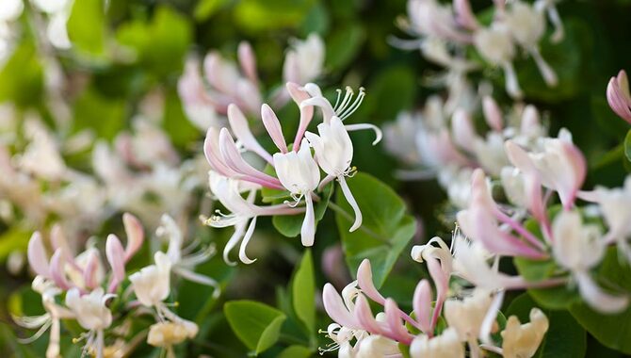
Find the depth of the elongated flower tube near [335, 157].
[A] 16 cm
[B] 33 cm
[B]
What's the actual width across the flower cluster near [282, 163]?
[A] 6 cm
[B] 34 cm
[C] 19 cm
[D] 10 cm
[A]
Hey, which is nearer the camera, the green leaf near [374, 226] or the flower cluster near [282, 163]?
[A] the green leaf
[B] the flower cluster
[B]
